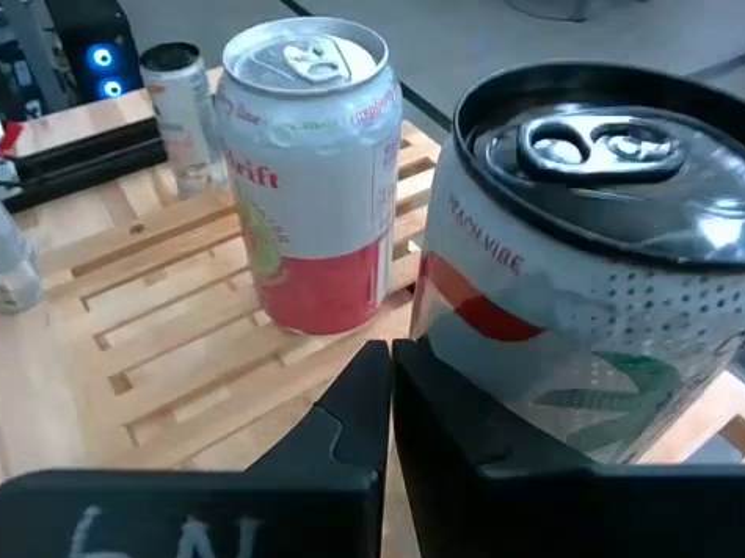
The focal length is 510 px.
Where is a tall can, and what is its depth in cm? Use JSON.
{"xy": [309, 93], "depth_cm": 15.0}
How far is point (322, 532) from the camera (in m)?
0.036
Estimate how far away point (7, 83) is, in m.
2.075
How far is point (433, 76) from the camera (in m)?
2.430
